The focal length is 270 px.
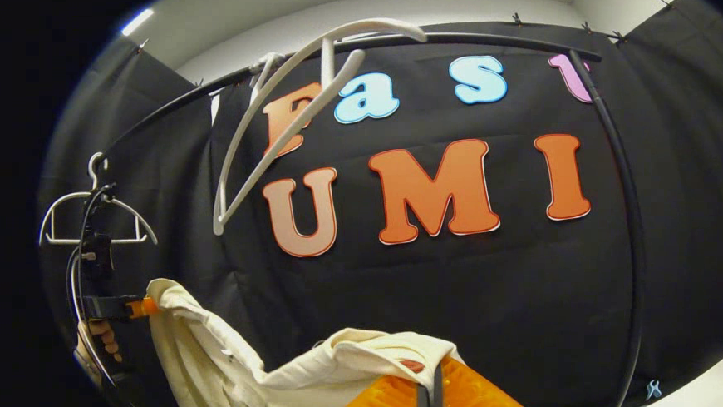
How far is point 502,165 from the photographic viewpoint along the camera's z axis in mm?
748

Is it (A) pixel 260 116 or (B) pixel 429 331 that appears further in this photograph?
(A) pixel 260 116

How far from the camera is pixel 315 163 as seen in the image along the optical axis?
3.205 feet

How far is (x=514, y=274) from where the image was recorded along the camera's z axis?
682 mm

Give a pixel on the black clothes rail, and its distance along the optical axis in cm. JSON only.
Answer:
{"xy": [474, 39], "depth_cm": 27.2}

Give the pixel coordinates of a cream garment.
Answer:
(225, 372)

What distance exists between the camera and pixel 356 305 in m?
0.855

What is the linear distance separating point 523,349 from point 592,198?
63.3 centimetres

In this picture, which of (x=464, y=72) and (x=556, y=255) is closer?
(x=556, y=255)

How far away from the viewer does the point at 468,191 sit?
76.6 cm

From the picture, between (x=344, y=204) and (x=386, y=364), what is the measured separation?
810 mm

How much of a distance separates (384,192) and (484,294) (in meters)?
0.488

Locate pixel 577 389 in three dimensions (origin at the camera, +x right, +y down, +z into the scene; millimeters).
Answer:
(774, 815, 506)

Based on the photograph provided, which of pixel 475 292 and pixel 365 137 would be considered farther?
pixel 365 137

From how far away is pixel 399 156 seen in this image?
33.90 inches

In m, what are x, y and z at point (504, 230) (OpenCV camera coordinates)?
(0.427, 0.087, 0.716)

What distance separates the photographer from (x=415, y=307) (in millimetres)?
781

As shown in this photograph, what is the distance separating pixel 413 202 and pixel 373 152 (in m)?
0.245

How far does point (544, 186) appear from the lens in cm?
69.0
